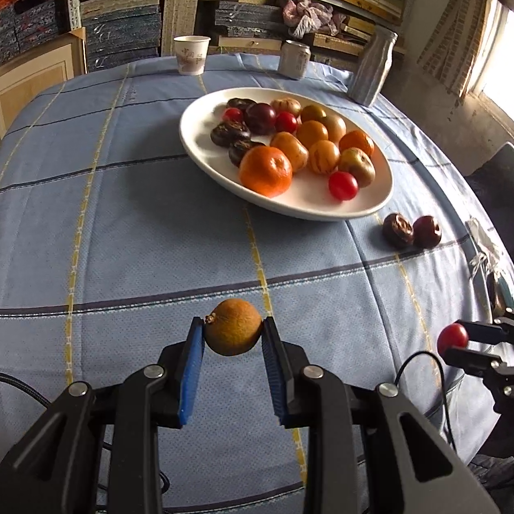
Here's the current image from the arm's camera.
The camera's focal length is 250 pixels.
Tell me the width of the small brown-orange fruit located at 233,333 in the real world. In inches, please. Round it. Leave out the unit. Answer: 1
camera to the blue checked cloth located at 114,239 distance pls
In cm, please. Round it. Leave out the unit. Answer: 20
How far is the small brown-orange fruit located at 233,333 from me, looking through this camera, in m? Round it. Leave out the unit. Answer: 0.11
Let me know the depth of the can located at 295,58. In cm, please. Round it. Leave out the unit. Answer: 39
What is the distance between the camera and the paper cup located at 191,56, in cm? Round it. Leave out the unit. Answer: 36
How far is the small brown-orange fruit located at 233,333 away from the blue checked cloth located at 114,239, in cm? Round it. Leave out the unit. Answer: 15
